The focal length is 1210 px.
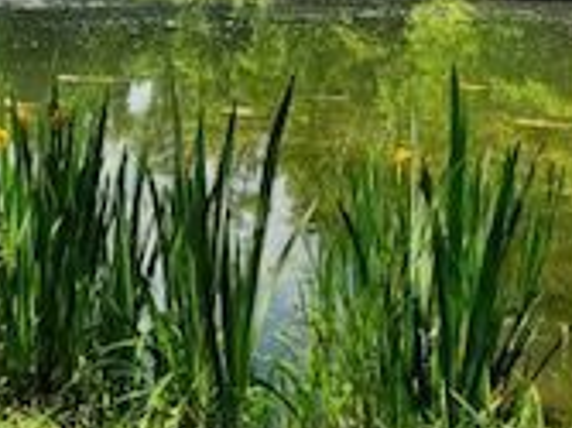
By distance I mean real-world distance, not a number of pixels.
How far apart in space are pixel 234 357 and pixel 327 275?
0.83 feet

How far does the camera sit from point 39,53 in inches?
463

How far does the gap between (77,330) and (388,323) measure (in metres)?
0.72

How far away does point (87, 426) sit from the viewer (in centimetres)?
249

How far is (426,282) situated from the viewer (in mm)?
2448

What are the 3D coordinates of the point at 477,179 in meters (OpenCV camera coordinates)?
(0.36, -0.07, 2.36)

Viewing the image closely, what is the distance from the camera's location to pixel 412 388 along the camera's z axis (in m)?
2.42

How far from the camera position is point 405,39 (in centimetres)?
1336

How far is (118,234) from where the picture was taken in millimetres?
2586

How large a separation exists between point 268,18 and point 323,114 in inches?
405

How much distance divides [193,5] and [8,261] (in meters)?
19.4

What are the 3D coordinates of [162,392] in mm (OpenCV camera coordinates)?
(-258, 363, 2509)

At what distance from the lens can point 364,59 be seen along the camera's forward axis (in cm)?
1110

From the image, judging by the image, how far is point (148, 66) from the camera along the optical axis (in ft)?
34.4

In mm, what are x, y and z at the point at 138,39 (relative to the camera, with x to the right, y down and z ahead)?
(-1689, -1989, 13537)

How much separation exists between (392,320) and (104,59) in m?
9.12

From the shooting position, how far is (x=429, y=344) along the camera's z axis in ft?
8.02
